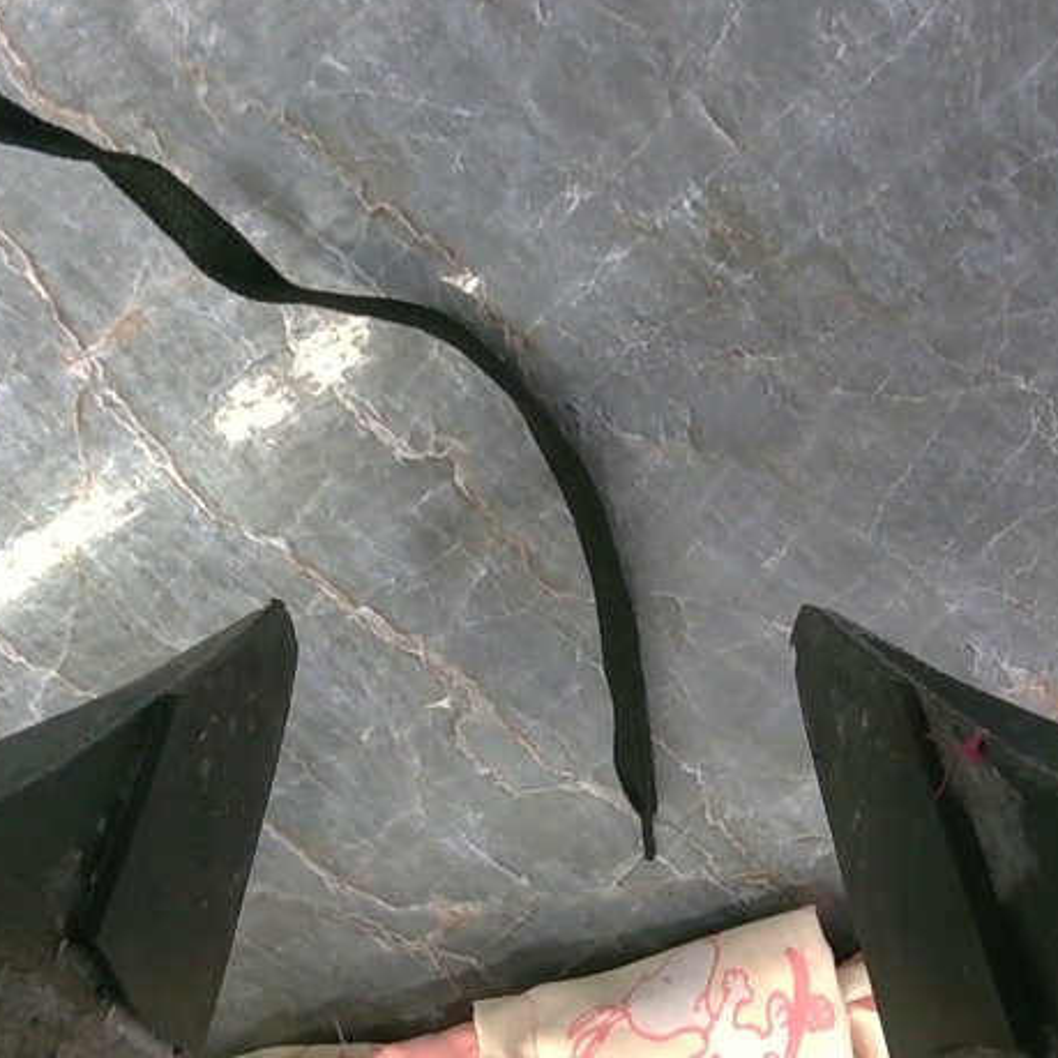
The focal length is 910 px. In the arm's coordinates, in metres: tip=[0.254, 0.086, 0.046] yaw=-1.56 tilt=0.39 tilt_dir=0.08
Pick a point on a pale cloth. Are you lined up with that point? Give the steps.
Pale cloth: at (754, 990)
Going straight down, the gripper lands at: (548, 523)
Gap right in the picture ≈ 0.049 m
Gap up in the picture ≈ -0.112 m
Picture right, in the arm's axes = (cos(yaw), sin(yaw)) = (cos(-1.56), sin(-1.56)) = (0.011, -1.000)
Picture up, in the arm's axes = (-sin(yaw), cos(yaw)) = (1.000, 0.011)
Move = gap right × picture right + gap up × picture up = 0.049 × (0.011, -1.000) + (-0.112) × (1.000, 0.011) = (-0.111, -0.050) m
Goal = tip + move = (0.254, 0.086) + (-0.111, -0.050) = (0.143, 0.036) m
Length of the move = √((-0.111)² + (-0.050)²) = 0.122 m
Lined up (within 0.02 m)? 0.122 ≥ 0.02, so no
